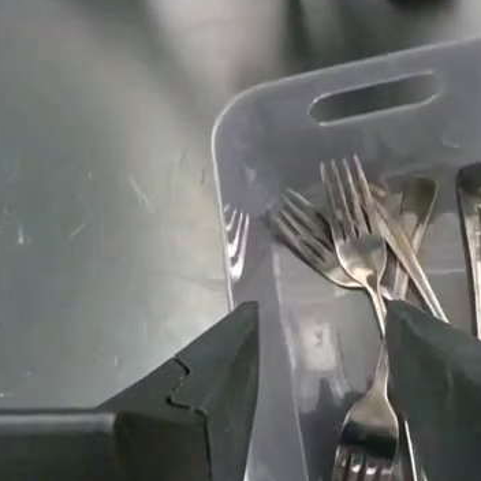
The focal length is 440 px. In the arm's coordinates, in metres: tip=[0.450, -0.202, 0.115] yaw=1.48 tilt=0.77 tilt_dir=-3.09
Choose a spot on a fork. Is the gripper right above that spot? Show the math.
Fork: at (368, 446)
Going straight down, the gripper lands at: (336, 375)
Gap right in the image ≈ 0.013 m
Gap up in the image ≈ -0.030 m
Image right, in the arm's axes = (cos(yaw), sin(yaw)) = (cos(1.48), sin(1.48)) = (0.091, 0.996)
Image up, in the arm's axes = (-sin(yaw), cos(yaw)) = (-0.996, 0.091)
Move = gap right × image right + gap up × image up = 0.013 × (0.091, 0.996) + (-0.030) × (-0.996, 0.091) = (0.031, 0.010) m
Goal = tip + move = (0.450, -0.202) + (0.031, 0.010) = (0.481, -0.192) m
Length of the move = √(0.031² + 0.010²) = 0.033 m
Lined up (within 0.02 m)? 0.033 ≥ 0.02, so no
